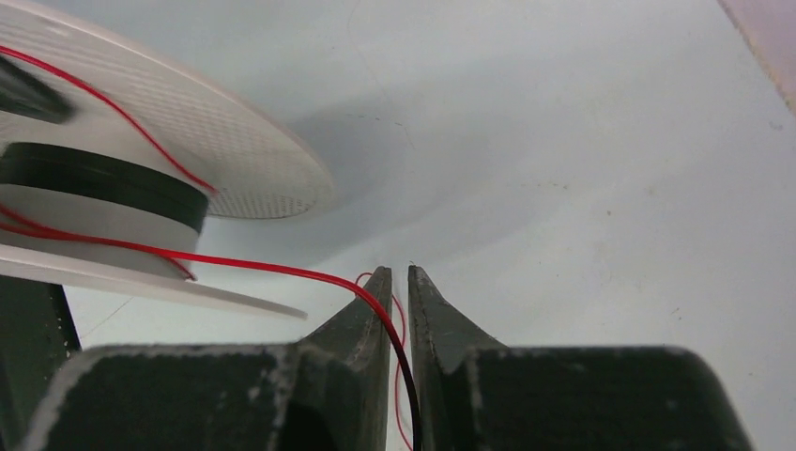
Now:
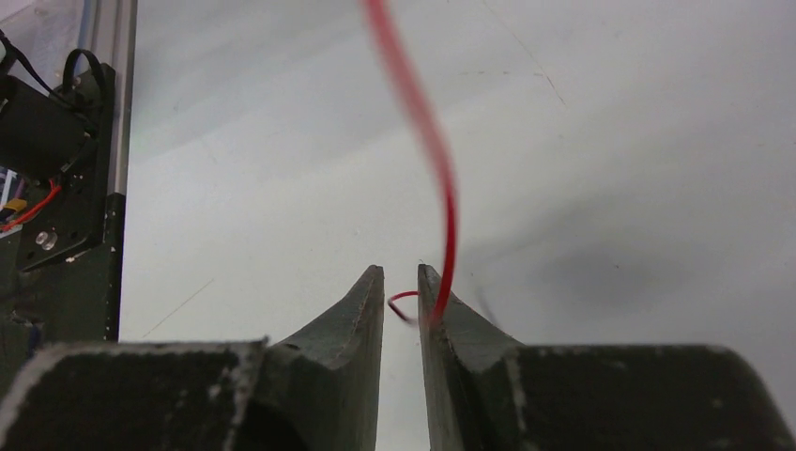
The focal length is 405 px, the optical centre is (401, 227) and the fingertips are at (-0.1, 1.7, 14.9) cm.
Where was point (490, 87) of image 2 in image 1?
[368, 130]
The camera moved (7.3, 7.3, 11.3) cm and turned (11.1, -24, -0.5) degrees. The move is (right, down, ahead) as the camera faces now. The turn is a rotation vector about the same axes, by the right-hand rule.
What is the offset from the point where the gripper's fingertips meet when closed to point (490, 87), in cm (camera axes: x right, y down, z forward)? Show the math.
Match in image 1: (368, 130)
Lens distortion: small
With the camera's turn undone = (368, 130) rotated by (-11.1, 24, 0.5) degrees = (543, 209)
Disparity in y = 209 - 87 = 122 px
Pixels from centre = 209 - 227 = -18 px
Depth = (focal length * move down - pixels from centre * move ahead) / disparity = (405 * 7.3 - (-18) * 11.3) / 122 = (2956.5 - (-203.4)) / 122 = 3159.9 / 122 = 25.9 cm
Right of the camera = (x - centre x) * depth / focal length = (490 - 401) * 25.9 / 405 = 5.7 cm
Down from the camera = (y - centre y) * depth / focal length = (87 - 227) * 25.9 / 405 = -9.0 cm
From the fingertips = (right, down, depth) - fingertips = (5.7, -9.0, 25.9) - (-0.1, 1.7, 14.9) = (5.8, -10.7, 11.0) cm
Between the fingers? no
